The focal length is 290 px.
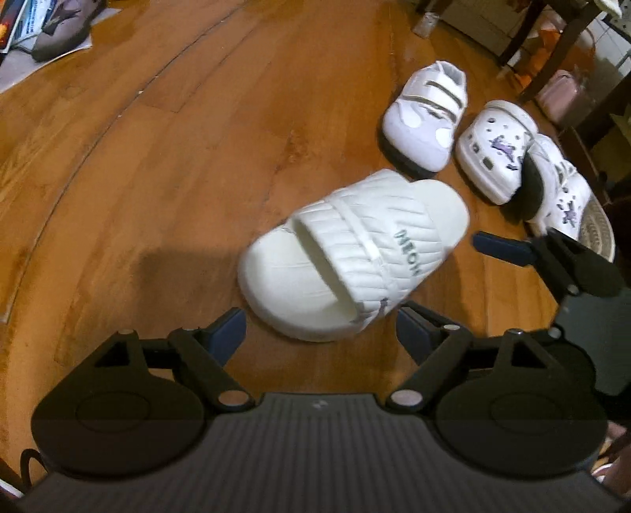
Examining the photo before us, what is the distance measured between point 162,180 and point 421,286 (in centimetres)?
26.9

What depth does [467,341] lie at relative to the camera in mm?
82

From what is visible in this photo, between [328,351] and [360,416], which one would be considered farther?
[328,351]

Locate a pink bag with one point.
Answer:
[559,94]

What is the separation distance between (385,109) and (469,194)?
17.3 centimetres

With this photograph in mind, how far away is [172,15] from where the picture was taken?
0.36m

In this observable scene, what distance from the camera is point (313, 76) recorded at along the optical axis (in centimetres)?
37.4

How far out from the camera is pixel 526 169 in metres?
0.34

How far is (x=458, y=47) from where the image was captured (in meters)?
0.75

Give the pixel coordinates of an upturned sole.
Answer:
(599, 233)

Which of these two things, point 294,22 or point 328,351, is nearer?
point 328,351

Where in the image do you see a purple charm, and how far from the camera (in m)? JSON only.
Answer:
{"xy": [494, 145], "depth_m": 0.344}

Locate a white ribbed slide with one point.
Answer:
(355, 257)

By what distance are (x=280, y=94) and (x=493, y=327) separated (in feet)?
1.26

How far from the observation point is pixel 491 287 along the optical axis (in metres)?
0.31

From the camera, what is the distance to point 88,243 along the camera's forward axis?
0.19 meters

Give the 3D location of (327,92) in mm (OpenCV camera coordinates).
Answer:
(14, -216, 367)

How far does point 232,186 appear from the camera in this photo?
260 mm

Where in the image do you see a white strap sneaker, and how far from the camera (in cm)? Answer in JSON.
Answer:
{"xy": [427, 115], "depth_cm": 33.2}

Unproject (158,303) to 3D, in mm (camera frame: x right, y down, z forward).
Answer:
(-122, 42, 199)

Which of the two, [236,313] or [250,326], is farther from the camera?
[250,326]

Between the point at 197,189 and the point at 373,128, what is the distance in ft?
0.78
